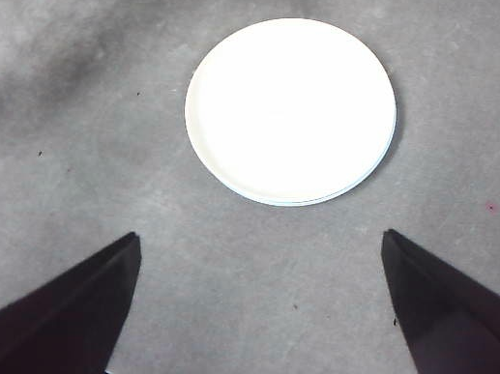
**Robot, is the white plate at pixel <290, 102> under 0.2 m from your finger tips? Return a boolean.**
False

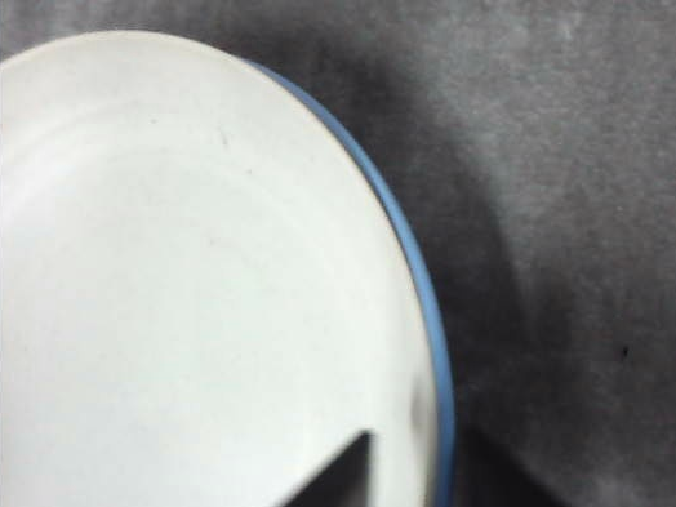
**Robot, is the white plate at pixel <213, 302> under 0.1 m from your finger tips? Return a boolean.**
True

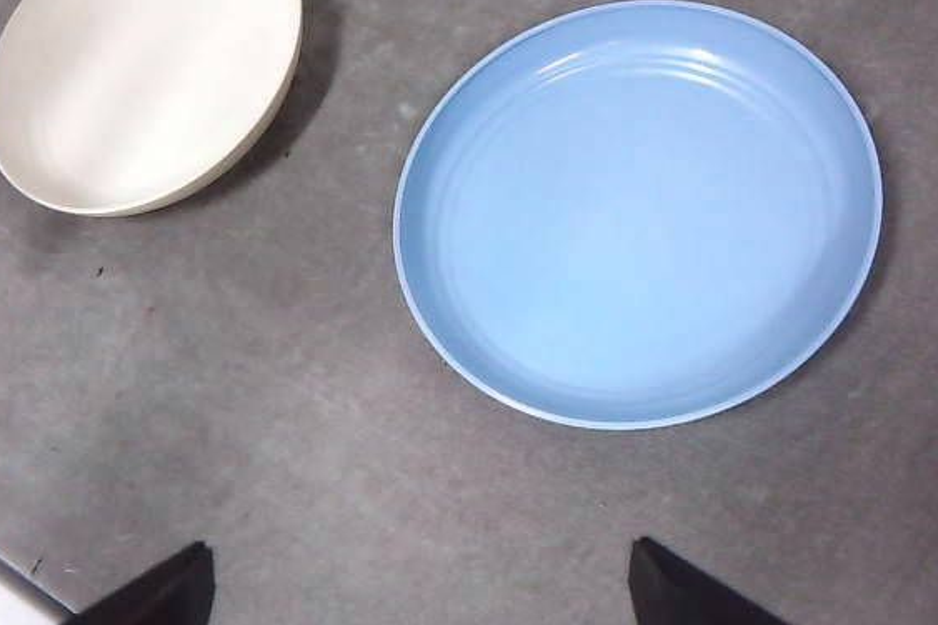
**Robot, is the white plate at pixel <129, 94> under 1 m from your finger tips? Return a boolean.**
True

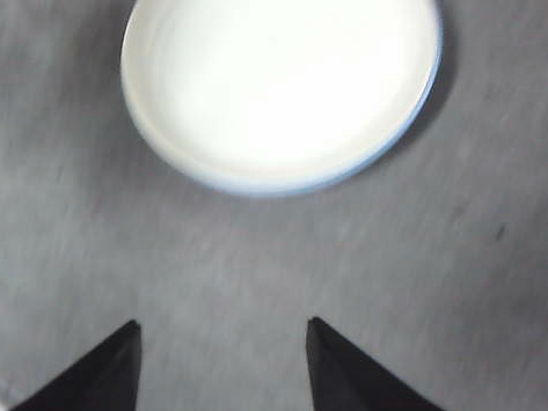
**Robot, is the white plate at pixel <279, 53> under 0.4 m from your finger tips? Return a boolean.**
True

